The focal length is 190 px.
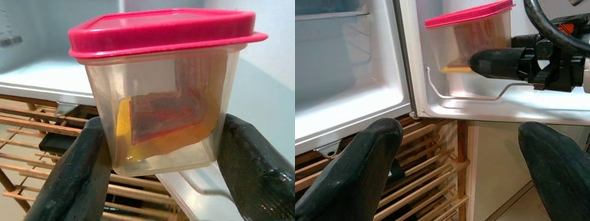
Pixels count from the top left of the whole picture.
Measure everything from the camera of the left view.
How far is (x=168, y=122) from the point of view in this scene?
82mm

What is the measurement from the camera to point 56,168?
0.200 ft

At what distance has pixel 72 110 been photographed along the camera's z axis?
0.360 meters

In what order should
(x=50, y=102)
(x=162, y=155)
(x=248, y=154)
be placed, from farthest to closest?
1. (x=50, y=102)
2. (x=162, y=155)
3. (x=248, y=154)

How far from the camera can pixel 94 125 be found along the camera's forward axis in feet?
0.260

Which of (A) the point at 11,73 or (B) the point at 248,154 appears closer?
(B) the point at 248,154

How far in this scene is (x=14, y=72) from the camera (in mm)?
420

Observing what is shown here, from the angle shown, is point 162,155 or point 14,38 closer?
point 162,155

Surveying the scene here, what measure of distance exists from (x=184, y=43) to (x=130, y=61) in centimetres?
1.8

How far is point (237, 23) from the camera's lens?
0.058 metres

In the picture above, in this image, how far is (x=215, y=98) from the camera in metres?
0.074

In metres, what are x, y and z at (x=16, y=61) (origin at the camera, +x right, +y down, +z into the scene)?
(-0.313, -0.111, 0.443)

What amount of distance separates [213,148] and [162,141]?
0.024m

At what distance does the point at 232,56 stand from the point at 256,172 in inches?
1.57

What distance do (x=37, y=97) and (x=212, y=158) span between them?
0.376 m

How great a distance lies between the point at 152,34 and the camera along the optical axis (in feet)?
0.183

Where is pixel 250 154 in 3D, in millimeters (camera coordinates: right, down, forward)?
(35, 16, 64)
